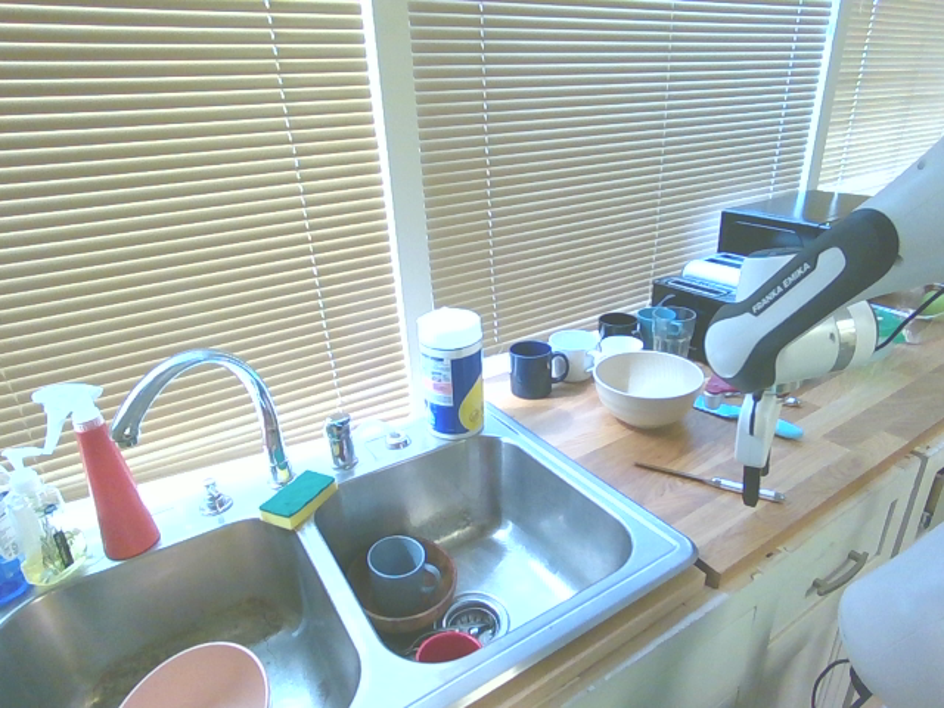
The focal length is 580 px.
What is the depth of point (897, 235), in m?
0.46
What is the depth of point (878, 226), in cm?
46.2
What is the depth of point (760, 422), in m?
0.70
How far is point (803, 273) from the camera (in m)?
0.52
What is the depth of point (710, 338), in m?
0.65
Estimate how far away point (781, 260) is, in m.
0.68
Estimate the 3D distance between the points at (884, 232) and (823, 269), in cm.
5.5
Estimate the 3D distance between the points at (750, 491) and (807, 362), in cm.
25.4
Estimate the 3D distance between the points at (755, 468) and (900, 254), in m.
0.39
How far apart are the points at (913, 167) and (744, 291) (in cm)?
26.7
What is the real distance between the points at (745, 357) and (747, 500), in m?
0.29
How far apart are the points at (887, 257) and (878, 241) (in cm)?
1.5
